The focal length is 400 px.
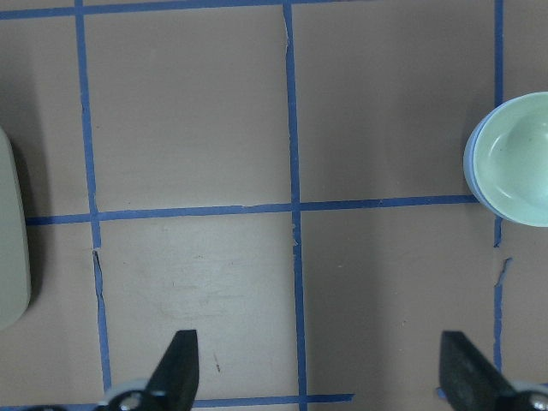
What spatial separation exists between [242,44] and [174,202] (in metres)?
0.203

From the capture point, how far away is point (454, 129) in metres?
0.469

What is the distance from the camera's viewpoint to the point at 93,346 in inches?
19.61

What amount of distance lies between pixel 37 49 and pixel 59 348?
36.7cm

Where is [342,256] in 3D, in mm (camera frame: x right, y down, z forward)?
(81, 60, 483)

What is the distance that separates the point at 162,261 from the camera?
48.7 cm

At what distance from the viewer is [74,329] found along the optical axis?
49.6cm

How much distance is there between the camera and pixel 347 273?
485 millimetres

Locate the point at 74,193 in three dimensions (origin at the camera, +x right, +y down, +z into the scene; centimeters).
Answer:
(-24.5, -1.7, 48.1)

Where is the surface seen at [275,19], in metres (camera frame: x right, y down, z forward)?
(-0.001, -0.218, 0.461)

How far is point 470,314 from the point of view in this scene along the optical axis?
48.7 cm

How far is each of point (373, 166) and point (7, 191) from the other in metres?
0.425

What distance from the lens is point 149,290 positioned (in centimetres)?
49.0

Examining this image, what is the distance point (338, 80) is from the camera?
466 mm

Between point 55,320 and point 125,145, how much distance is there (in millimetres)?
238

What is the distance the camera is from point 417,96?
18.35 inches

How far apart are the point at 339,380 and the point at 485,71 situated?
16.20 inches

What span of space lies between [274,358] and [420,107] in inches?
13.86

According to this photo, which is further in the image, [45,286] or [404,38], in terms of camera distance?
[45,286]
